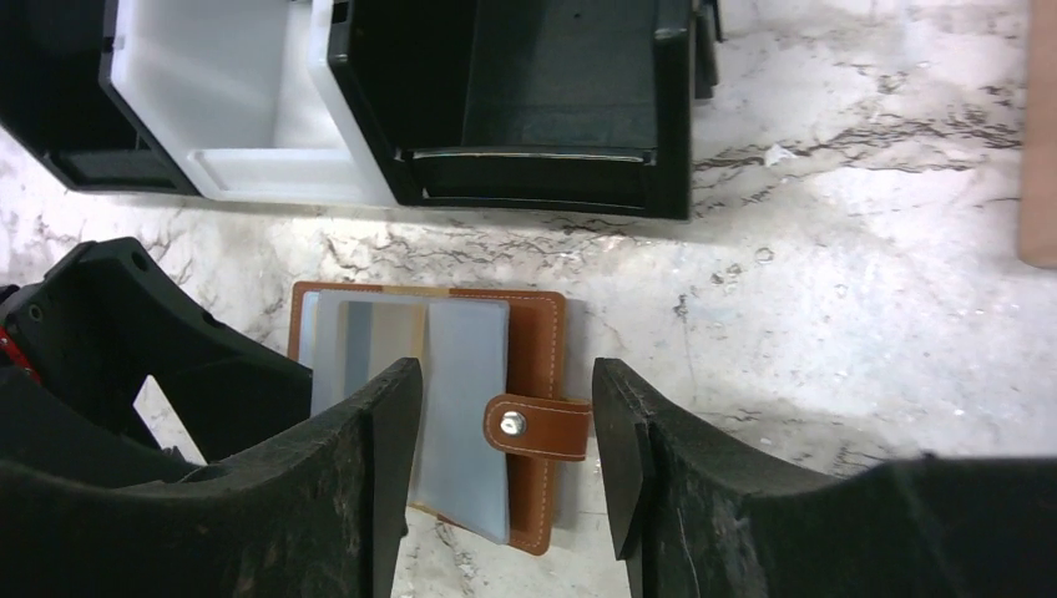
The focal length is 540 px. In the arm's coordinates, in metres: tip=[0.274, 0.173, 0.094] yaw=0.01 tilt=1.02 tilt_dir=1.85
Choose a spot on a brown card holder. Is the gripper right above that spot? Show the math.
Brown card holder: pixel (552, 441)
Going straight down, the gripper lands at: (594, 361)
Error right in the image ≈ -0.006 m
Error up in the image ≈ -0.028 m
Image right, in the arm's axes = (cos(yaw), sin(yaw)) = (cos(0.01), sin(0.01)) = (1.000, 0.010)
Image up, in the arm's axes = (-sin(yaw), cos(yaw)) = (-0.010, 1.000)
Move = error right × image right + error up × image up = -0.006 × (1.000, 0.010) + (-0.028) × (-0.010, 1.000) = (-0.006, -0.028) m
Target = tip + move = (0.274, 0.173) + (-0.006, -0.028) = (0.268, 0.145) m
Length of the move = √((-0.006)² + (-0.028)²) = 0.029 m
Lined up (within 0.02 m)? 0.029 ≥ 0.02, so no
